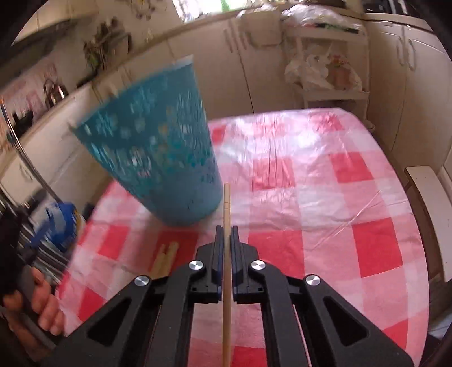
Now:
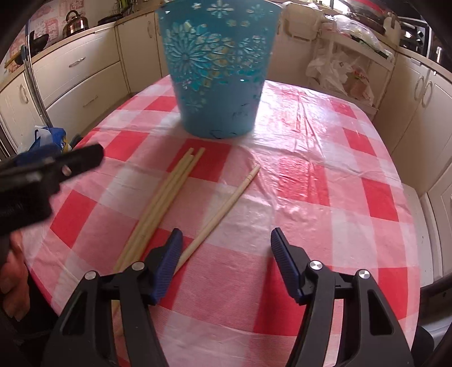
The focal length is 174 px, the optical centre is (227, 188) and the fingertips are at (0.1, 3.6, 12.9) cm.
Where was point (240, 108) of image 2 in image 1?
[192, 197]
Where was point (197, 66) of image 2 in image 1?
[135, 179]
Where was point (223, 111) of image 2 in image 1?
[177, 207]
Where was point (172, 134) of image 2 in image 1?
[148, 227]
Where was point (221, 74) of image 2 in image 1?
[159, 178]
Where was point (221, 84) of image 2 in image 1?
[163, 185]
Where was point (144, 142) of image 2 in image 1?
[127, 237]
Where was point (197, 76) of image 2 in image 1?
[138, 186]
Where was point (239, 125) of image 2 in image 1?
[200, 209]
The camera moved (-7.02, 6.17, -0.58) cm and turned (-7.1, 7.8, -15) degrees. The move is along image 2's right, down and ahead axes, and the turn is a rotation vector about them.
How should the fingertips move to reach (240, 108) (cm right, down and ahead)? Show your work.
Match in image 1: (192, 197)
Lens distortion: small
Without the rotation = (192, 197) rotated by (7.1, -7.8, 15) degrees = (168, 163)
Shift in x = 168 - 240 = -72 px
Pixels from centre = 168 - 227 = -59 px
Depth = (focal length × move right - pixels from centre × move ahead) / shift = (174 × (-7.02) - (-59) × (-0.58)) / (-72) = (-1221.48 - 34.22) / (-72) = -1255.7 / (-72) = 17.4 cm
Right of the camera ≈ 1.5 cm
Down from the camera ≈ -8.7 cm
Offset = (right, down, depth) - fingertips = (1.5, -8.7, 17.4) - (0.1, 3.6, 12.9) = (1.4, -12.3, 4.5) cm
If I closed now, would that point be between the fingertips? no
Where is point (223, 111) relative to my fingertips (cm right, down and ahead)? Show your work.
Match in image 1: (177, 207)
Lens distortion: small
Without the rotation = (177, 207) rotated by (7.1, -7.8, 15) degrees = (150, 169)
Shift in x = 150 - 223 = -73 px
Pixels from centre = 150 - 227 = -77 px
Depth = (focal length × move right - pixels from centre × move ahead) / shift = (174 × (-7.02) - (-77) × (-0.58)) / (-73) = (-1221.48 - 44.66) / (-73) = -1266.14 / (-73) = 17.3 cm
Right of the camera ≈ -0.4 cm
Down from the camera ≈ -8.3 cm
Offset = (right, down, depth) - fingertips = (-0.4, -8.3, 17.3) - (0.1, 3.6, 12.9) = (-0.5, -11.9, 4.4) cm
If I closed now, would that point be between the fingertips? no
